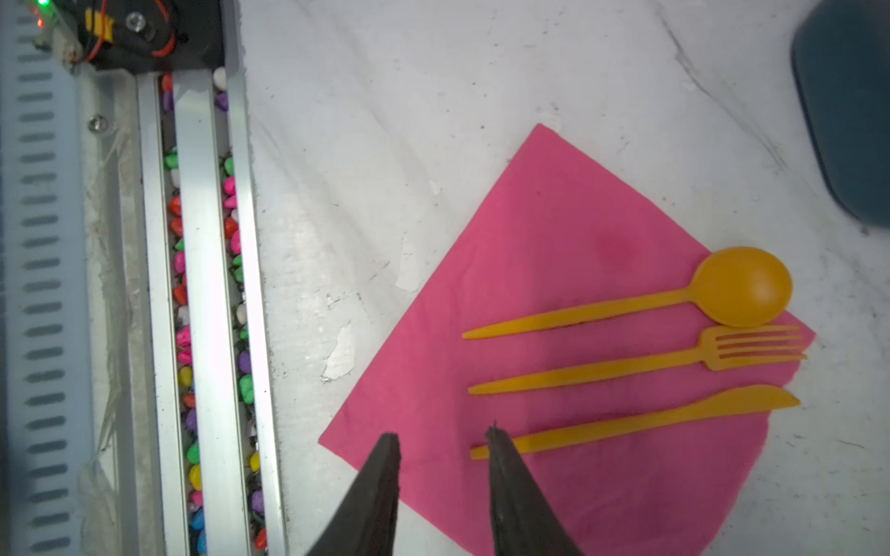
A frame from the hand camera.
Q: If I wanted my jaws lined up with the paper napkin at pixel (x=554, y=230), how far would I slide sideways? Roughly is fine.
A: 7 cm to the right
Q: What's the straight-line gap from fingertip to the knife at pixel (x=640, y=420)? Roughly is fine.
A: 14 cm
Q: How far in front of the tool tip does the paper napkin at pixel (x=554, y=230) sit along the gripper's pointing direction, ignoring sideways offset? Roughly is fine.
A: 11 cm
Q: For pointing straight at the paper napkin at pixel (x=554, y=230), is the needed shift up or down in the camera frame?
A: Up
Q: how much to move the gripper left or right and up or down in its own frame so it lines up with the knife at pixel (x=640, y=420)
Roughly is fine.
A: 11 cm to the right, then 6 cm down
